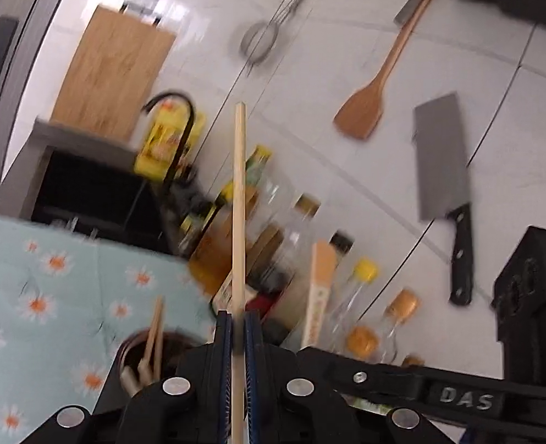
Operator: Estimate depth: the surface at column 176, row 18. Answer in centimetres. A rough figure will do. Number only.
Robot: 82
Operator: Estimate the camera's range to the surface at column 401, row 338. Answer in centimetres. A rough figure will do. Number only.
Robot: 42
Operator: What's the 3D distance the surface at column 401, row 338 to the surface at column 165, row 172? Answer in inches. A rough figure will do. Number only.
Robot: 32
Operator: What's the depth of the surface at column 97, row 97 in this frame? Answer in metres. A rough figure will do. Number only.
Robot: 0.82
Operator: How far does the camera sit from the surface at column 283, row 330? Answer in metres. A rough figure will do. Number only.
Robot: 0.51
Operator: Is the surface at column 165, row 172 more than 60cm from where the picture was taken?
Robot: Yep
